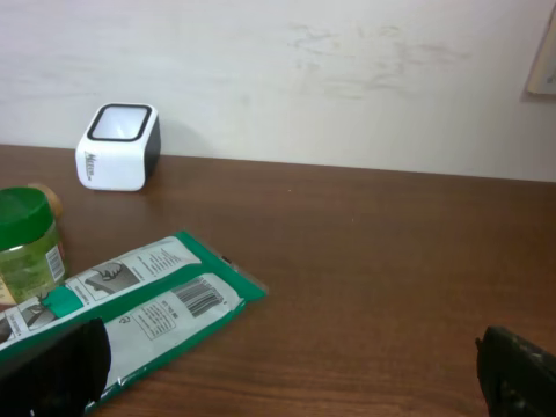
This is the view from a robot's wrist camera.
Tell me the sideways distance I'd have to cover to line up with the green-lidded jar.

Just about 21.7 cm to the left.

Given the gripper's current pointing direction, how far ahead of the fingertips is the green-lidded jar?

The green-lidded jar: 18.2 cm.

